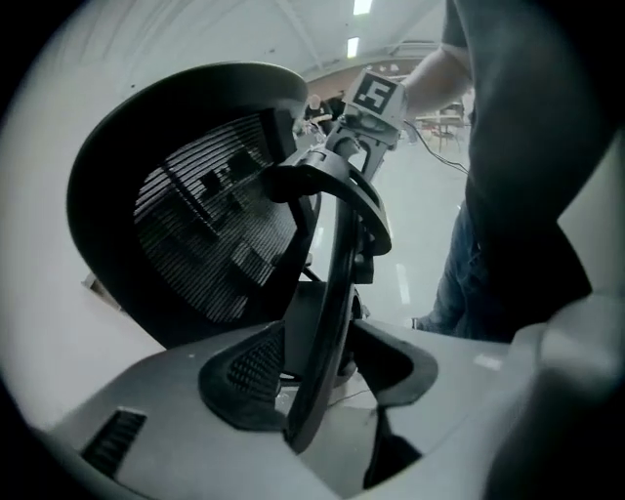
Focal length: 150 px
Euclidean distance the surface at (335, 139) to the surface at (427, 327) (centimeters) ... 109
line length the surface at (367, 138) to the surface at (356, 140) (centimeters) ... 2
estimated depth of the surface at (353, 146) (centimeters) ... 24
